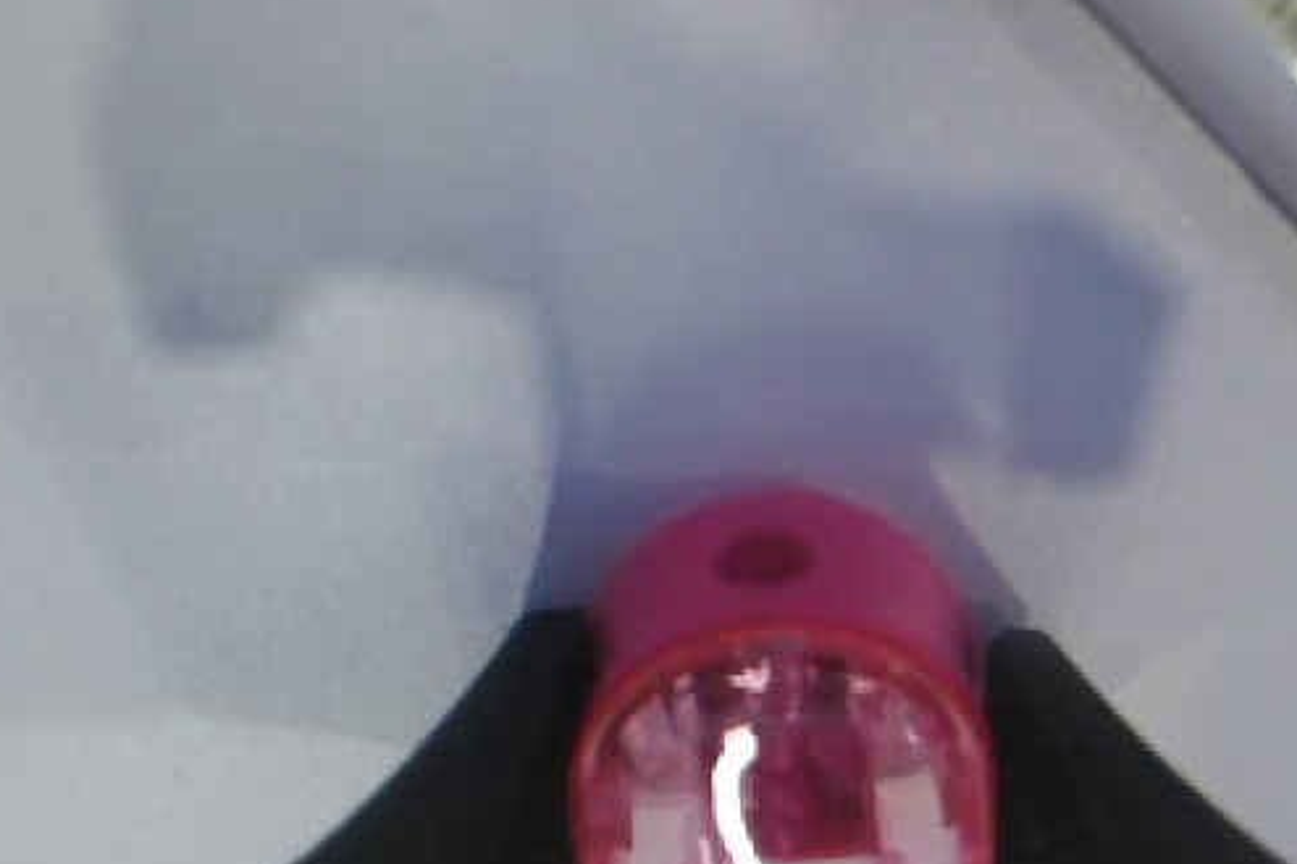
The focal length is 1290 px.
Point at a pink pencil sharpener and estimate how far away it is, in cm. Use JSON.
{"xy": [788, 762], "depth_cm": 10.2}
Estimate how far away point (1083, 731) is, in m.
0.096
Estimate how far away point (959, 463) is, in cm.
11.1
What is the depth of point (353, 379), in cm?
10.4
